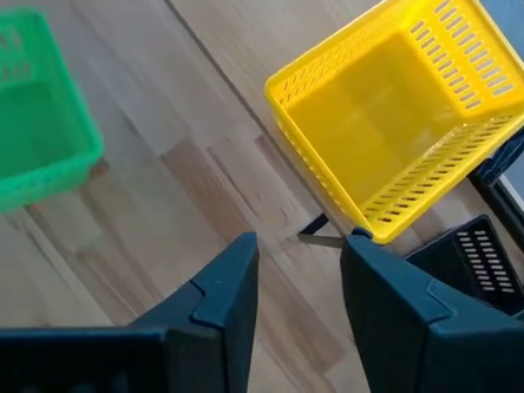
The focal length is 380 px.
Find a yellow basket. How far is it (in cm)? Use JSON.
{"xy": [412, 92], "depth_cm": 29.0}
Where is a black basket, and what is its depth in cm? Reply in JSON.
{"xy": [464, 259], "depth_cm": 42.3}
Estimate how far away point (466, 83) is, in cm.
27.9
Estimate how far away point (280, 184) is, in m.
0.419
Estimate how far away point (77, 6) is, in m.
0.398
